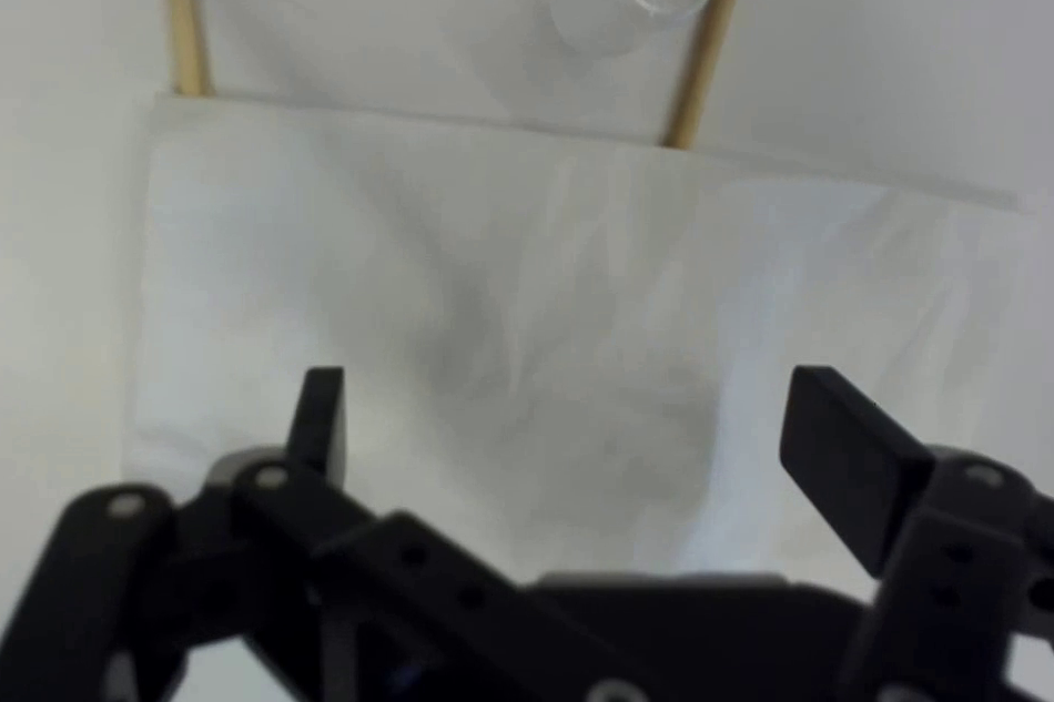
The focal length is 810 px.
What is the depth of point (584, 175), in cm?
18.9
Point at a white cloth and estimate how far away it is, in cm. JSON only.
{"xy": [567, 295], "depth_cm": 19.5}
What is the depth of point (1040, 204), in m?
0.202
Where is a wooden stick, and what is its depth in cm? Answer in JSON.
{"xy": [681, 132], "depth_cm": 18.9}
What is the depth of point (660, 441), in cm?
20.5
